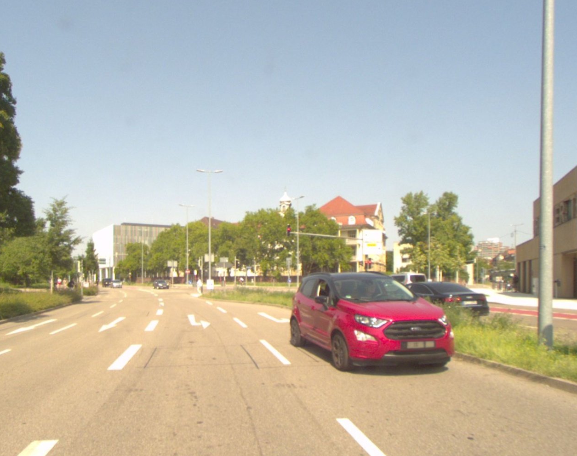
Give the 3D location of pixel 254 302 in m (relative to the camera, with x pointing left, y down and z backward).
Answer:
(2.16, 4.29, -23.87)

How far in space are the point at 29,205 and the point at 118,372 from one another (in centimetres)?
2417

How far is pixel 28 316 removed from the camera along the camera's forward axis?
17086 millimetres

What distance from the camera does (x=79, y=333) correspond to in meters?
12.2

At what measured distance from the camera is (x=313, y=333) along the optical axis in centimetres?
789

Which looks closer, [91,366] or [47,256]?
[91,366]

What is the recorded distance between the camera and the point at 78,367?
24.1 feet

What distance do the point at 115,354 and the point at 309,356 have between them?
434 cm

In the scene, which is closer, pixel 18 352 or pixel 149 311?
pixel 18 352

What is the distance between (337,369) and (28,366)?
605cm

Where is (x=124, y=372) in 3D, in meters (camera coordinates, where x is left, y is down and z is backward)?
(3.03, 2.63, -7.02)

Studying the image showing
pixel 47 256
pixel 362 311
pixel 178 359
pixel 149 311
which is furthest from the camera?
pixel 47 256

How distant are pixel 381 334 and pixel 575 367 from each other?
2480 mm

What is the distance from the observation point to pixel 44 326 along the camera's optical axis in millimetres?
13969

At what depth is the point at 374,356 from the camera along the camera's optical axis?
6.53 m

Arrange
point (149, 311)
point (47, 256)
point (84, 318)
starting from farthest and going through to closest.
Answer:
point (47, 256) > point (149, 311) > point (84, 318)

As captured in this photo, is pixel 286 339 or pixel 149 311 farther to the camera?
pixel 149 311

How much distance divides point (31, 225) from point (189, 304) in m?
12.4

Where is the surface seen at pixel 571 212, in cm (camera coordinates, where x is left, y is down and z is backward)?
(-1664, -64, -2977)

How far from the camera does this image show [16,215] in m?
25.4

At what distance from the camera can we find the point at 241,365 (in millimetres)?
7672

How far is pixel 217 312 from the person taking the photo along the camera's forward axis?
19187mm

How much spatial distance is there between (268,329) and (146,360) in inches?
213
